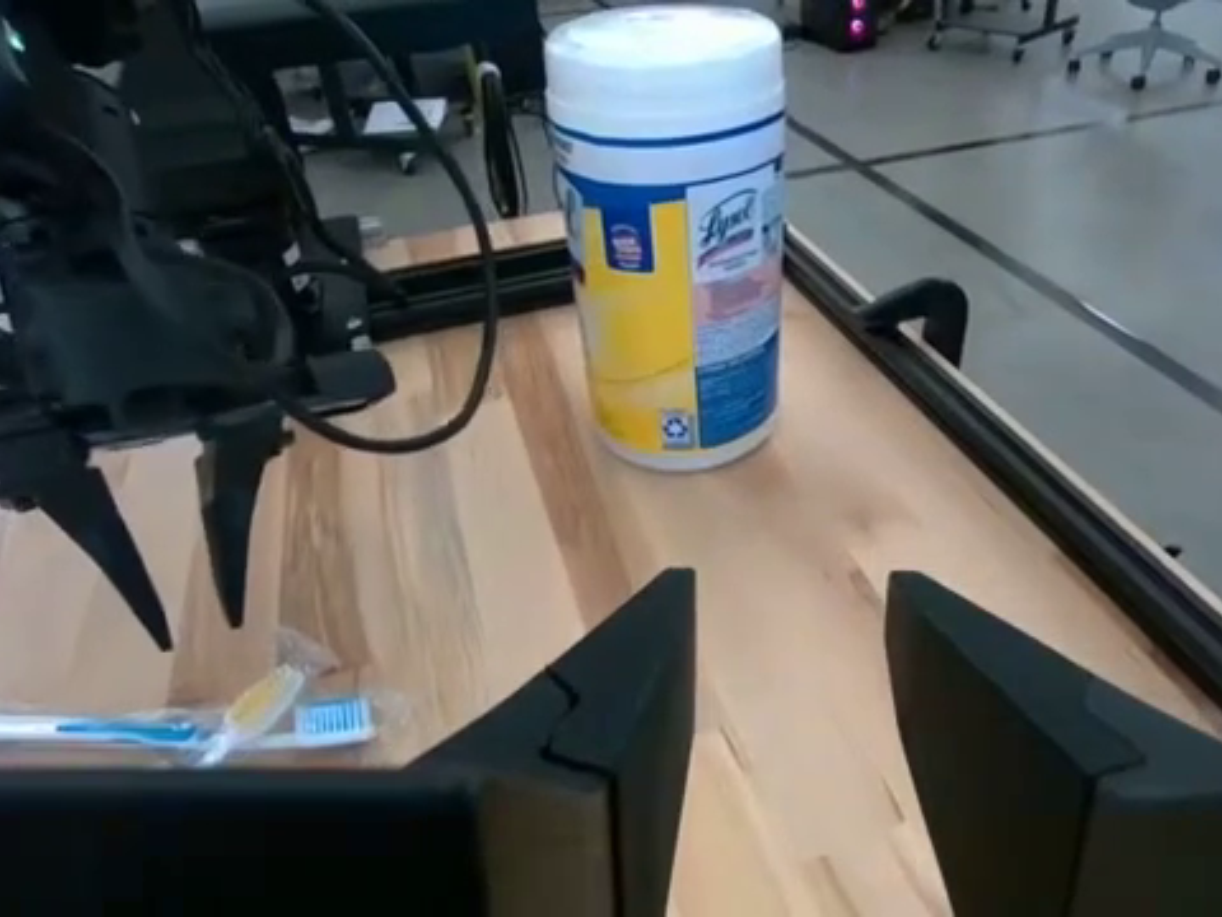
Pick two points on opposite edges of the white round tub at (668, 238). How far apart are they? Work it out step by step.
True span ≈ 10.0 cm
Edges: (568, 243), (782, 234)
Span in pixels = √((782 - 568)² + (243 - 234)²) = 214 px
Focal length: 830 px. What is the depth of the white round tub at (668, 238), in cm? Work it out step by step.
Distance from the camera = focal length × true span / span in pixels = 830 × 10.0 / 214 = 38.8 cm
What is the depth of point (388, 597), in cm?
38.6
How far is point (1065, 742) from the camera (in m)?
0.062
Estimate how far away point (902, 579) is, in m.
0.100
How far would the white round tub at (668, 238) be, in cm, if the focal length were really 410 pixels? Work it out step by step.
Distance from the camera = focal length × true span / span in pixels = 410 × 10.0 / 214 = 19.2 cm
